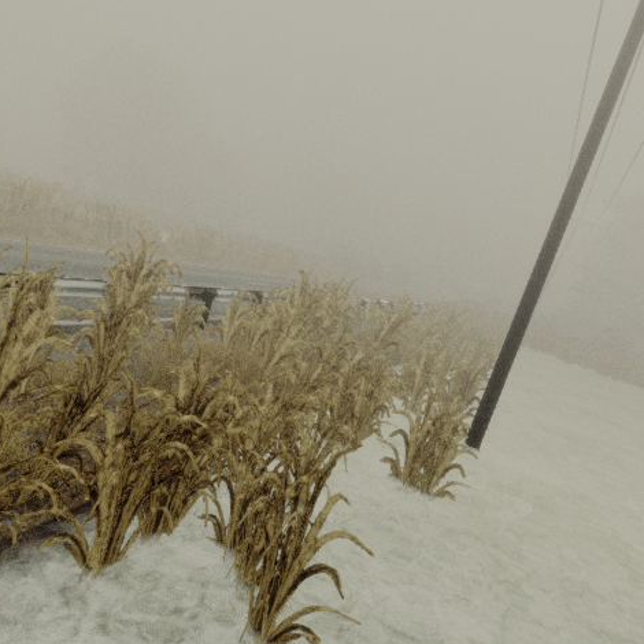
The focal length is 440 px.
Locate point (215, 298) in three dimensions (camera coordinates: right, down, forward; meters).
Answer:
(-2.55, -0.59, 10.40)

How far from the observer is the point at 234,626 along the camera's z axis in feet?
12.1

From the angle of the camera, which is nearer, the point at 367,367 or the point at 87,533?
the point at 87,533

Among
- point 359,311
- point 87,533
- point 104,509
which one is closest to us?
point 104,509

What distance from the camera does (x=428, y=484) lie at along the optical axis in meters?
6.24

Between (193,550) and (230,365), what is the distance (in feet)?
11.2

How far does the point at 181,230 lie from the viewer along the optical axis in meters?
23.6

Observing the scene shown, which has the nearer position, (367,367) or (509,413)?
(367,367)

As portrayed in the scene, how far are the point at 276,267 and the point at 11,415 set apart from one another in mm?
27946

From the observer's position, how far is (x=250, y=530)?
3793mm

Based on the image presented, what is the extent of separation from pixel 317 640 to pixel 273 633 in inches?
13.9

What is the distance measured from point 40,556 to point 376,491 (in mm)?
4334

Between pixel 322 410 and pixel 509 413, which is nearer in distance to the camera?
pixel 322 410

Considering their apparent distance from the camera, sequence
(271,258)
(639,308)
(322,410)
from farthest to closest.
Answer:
(639,308) → (271,258) → (322,410)

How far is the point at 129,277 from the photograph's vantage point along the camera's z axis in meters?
6.35

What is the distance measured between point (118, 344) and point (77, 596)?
2.33 meters

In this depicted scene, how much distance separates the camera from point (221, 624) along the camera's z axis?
3.66m

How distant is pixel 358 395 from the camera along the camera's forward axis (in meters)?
6.80

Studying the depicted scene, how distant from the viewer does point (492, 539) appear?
20.8ft

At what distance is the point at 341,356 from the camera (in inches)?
314
